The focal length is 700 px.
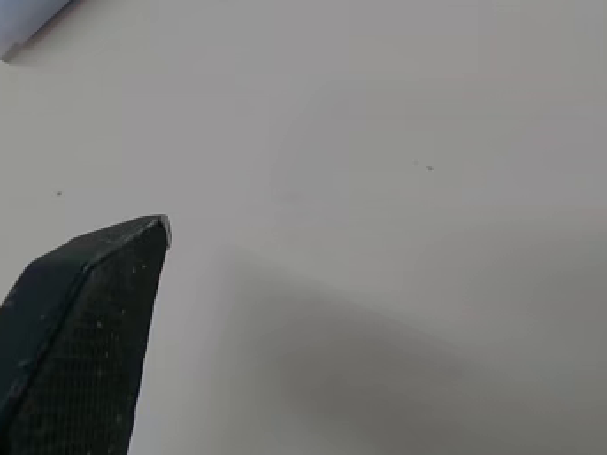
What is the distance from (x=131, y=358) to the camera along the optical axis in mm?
90

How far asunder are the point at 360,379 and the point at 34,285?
0.060 metres

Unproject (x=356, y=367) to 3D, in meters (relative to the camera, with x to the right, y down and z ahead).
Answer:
(0.009, 0.023, 0.120)

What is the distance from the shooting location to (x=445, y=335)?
0.120m

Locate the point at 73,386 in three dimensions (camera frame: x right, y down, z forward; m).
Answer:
(-0.023, 0.016, 0.071)

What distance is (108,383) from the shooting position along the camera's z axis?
8.1 centimetres

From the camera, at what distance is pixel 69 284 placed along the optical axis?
7.3 centimetres

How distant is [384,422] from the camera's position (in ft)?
0.370

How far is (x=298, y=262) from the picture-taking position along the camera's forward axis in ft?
0.433

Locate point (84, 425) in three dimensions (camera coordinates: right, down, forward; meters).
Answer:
(-0.022, 0.020, 0.074)

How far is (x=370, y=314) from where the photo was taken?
12.5cm

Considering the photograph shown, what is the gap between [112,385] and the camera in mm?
82

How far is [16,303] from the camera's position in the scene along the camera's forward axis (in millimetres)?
73
